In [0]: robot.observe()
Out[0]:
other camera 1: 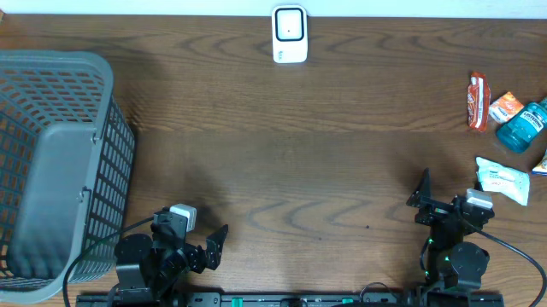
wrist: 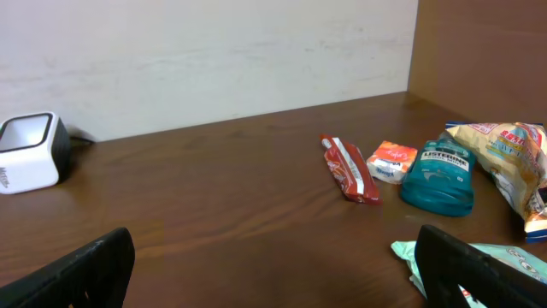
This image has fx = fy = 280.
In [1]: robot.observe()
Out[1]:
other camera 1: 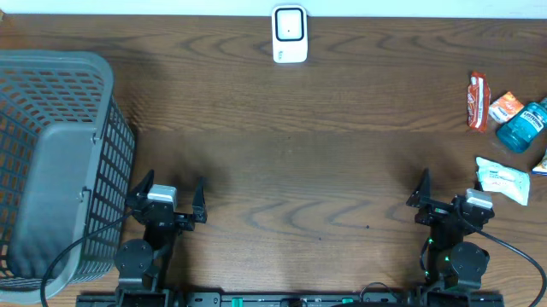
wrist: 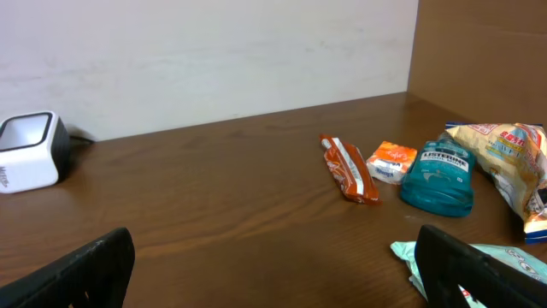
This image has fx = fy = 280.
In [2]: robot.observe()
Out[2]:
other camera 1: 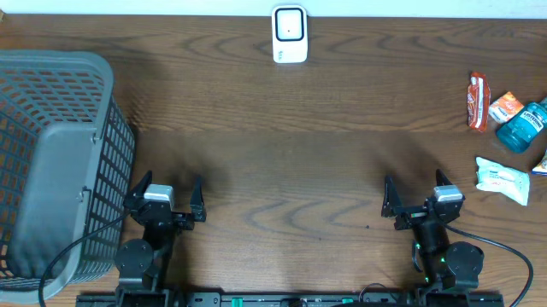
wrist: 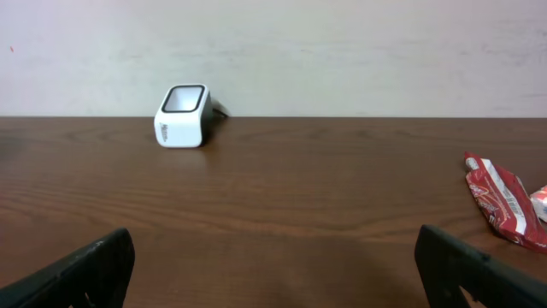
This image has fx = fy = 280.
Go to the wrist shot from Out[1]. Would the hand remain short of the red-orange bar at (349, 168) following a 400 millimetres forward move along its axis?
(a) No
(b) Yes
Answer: a
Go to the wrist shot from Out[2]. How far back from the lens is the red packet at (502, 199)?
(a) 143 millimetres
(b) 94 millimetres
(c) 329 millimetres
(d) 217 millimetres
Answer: c
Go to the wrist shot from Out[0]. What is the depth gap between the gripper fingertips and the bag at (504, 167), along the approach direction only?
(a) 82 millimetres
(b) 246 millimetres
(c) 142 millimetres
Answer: b
